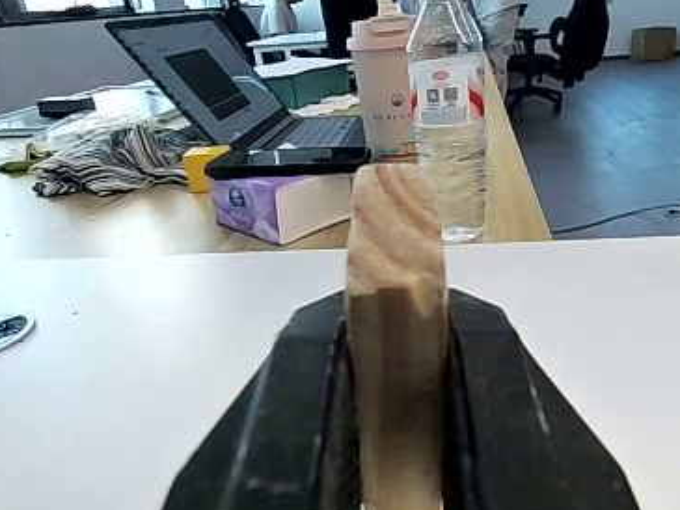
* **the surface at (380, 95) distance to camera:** 0.60 m
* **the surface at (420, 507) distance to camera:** 0.08 m
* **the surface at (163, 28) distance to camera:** 0.88 m
